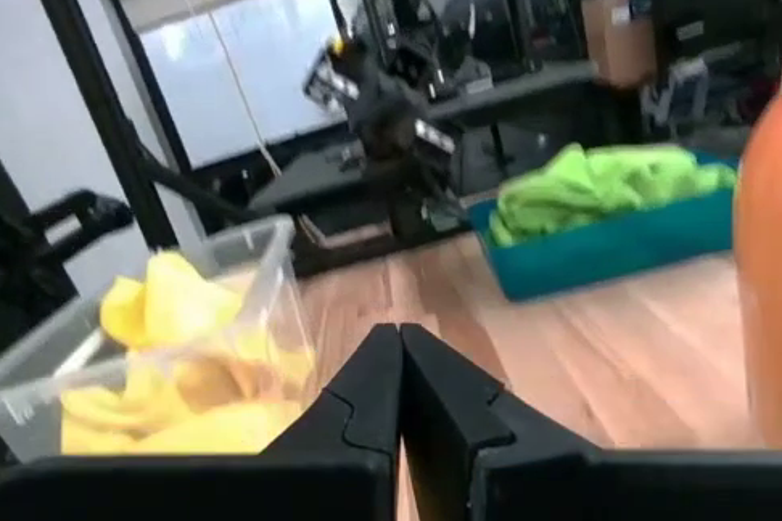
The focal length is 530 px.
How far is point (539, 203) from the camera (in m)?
0.548
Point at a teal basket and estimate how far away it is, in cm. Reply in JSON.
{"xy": [642, 240], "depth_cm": 49.4}
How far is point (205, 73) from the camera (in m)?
3.352
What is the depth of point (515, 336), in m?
0.473
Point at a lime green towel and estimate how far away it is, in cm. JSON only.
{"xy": [596, 184], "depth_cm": 54.5}
